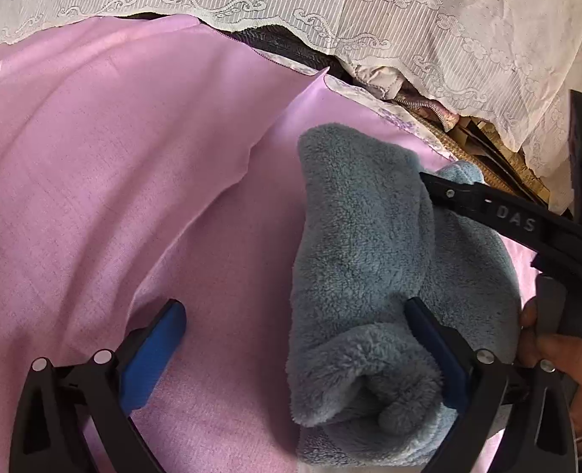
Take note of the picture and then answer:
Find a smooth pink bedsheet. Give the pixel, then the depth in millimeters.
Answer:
[104,189], 119 millimeters

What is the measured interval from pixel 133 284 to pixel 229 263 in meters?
0.05

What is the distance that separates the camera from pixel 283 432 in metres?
0.09

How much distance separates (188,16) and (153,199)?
34.6 cm

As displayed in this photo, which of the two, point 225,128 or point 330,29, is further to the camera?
point 330,29

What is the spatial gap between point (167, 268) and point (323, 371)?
0.09 m

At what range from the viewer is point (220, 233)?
0.462 feet

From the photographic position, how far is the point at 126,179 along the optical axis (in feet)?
0.42

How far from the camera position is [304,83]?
284mm

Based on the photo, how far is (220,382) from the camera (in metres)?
0.10

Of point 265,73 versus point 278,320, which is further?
point 265,73

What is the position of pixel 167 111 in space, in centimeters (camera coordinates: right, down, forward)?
(-10.0, -10.0, 17.6)

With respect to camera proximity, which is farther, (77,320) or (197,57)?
(197,57)

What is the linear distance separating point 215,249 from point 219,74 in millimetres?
208

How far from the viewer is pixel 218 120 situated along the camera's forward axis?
0.19 m

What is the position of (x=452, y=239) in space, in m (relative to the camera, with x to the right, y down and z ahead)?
(0.082, 0.002, 0.115)

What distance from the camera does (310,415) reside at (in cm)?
6.6

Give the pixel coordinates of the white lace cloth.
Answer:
[380,15]

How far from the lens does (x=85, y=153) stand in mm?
121
